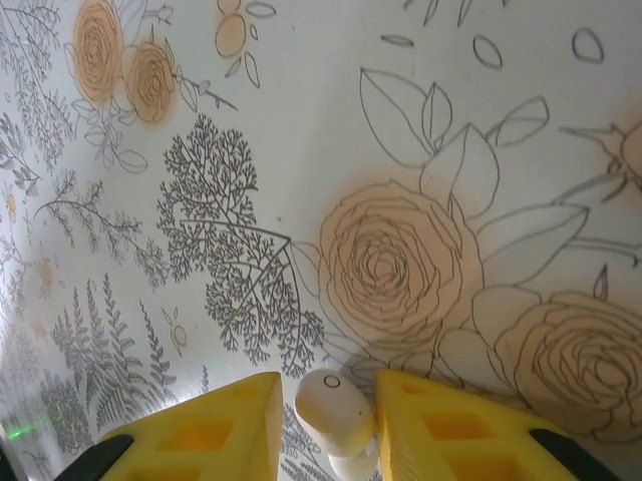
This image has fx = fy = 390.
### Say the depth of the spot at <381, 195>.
0.088 m

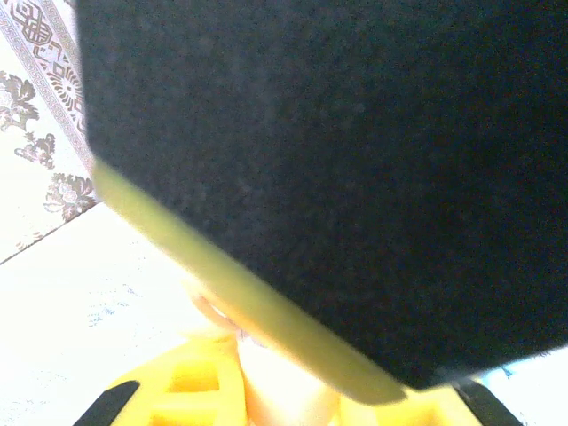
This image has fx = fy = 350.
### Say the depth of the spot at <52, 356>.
0.288 m

